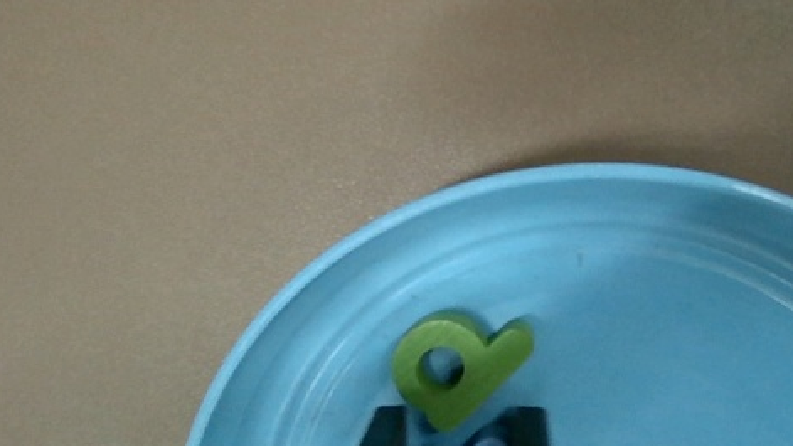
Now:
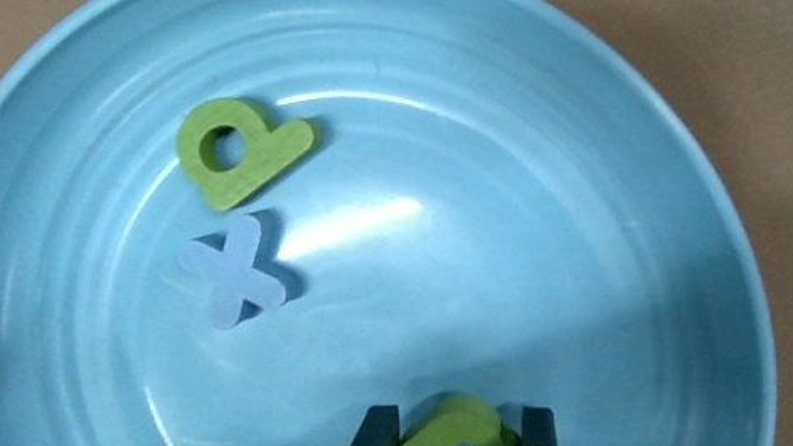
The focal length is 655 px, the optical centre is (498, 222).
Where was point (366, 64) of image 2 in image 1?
[568, 259]
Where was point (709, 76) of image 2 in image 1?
out of view
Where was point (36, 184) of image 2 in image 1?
[259, 436]
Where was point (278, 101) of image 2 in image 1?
[484, 309]
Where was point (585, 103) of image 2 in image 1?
out of view
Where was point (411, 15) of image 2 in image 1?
[616, 209]
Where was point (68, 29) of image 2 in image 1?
[284, 296]
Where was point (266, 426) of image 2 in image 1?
out of view
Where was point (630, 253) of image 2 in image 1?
out of view
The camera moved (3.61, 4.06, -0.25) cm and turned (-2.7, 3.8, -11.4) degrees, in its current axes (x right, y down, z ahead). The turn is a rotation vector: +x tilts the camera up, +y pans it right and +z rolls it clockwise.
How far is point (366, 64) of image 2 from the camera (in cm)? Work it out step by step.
Match in image 1: (568, 259)
Lens distortion: small
With the camera's turn undone = (568, 259) rotated by (2.7, -3.8, 11.4) degrees = (519, 237)
Parallax in y = 237 - 64 = 173 px
Pixels from centre = 237 - 222 = 15 px
Depth = (focal length * move down - pixels from centre * move ahead) / parallax = (655 * 4.06 - 15 * (-0.25)) / 173 = (2659.3 - (-3.75)) / 173 = 2663.05 / 173 = 15.4 cm
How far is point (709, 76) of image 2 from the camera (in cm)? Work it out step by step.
Match in image 1: out of view, so can't triangulate
Depth ~ 15.4 cm
